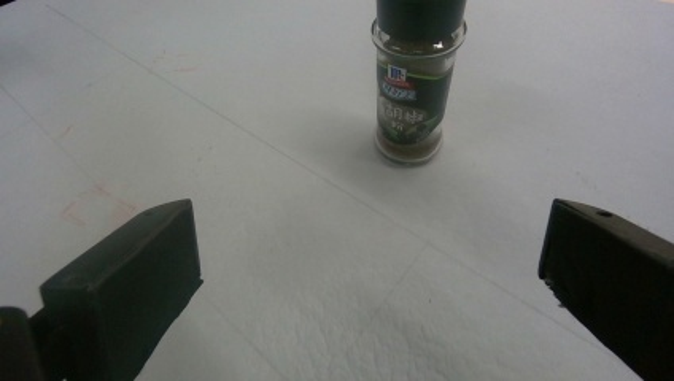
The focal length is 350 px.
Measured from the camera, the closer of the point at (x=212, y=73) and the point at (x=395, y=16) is the point at (x=395, y=16).
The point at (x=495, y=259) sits 17.1 cm from the camera.
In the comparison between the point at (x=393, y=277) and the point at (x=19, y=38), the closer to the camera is the point at (x=393, y=277).
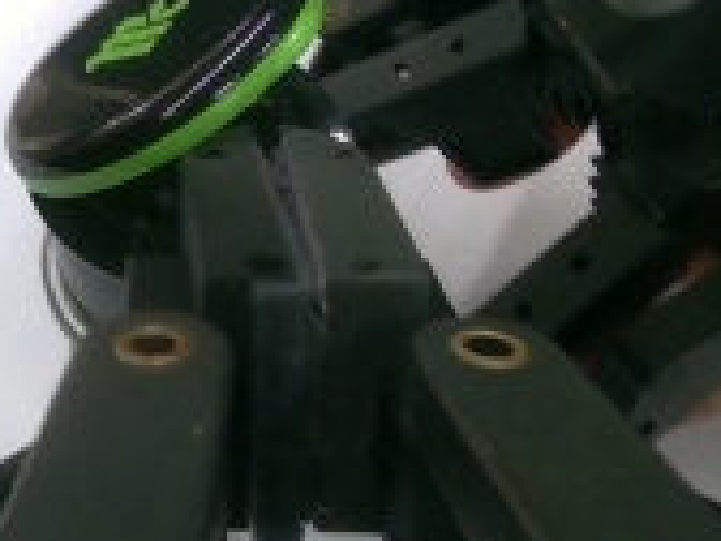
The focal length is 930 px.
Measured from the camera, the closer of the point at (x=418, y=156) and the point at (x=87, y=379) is the point at (x=87, y=379).
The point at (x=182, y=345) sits 7.5 cm from the camera.
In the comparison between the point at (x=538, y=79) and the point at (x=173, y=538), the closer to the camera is the point at (x=173, y=538).
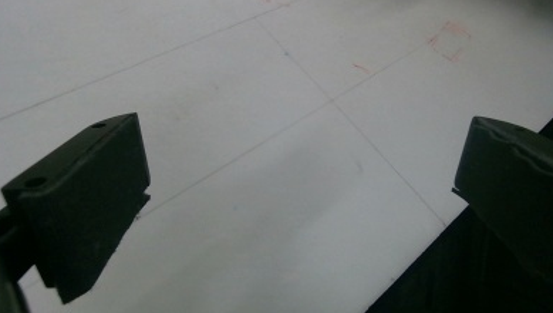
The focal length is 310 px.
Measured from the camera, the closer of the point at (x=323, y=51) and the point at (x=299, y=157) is the point at (x=299, y=157).
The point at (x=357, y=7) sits 26.0 cm from the camera.
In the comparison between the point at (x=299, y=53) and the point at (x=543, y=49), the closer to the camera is the point at (x=299, y=53).
